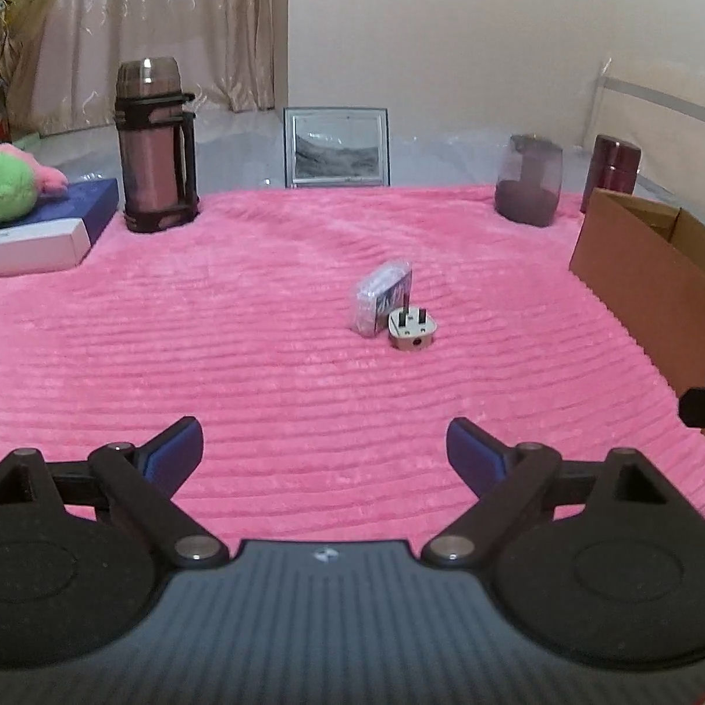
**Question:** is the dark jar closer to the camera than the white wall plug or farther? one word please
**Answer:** farther

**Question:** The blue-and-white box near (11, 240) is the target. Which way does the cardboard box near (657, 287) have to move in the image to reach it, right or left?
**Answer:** left

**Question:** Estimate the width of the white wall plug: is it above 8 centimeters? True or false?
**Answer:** false

